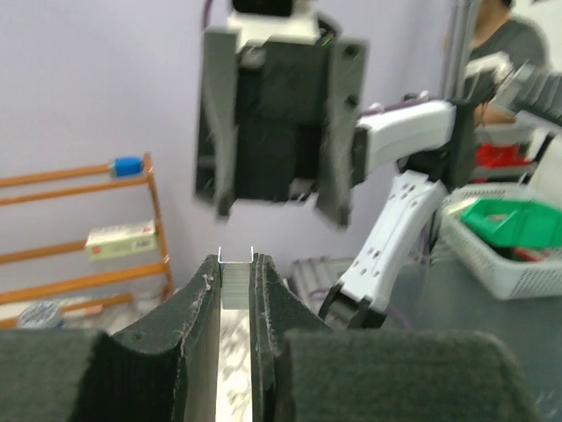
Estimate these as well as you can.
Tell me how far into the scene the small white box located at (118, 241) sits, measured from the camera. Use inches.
approx. 24.8 in
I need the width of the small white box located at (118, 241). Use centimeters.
approx. 5.4 cm
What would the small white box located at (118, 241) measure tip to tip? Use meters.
approx. 0.112 m
